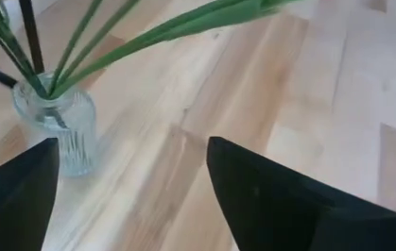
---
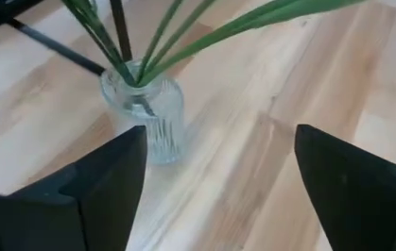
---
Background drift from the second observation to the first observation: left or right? left
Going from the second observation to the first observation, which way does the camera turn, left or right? right
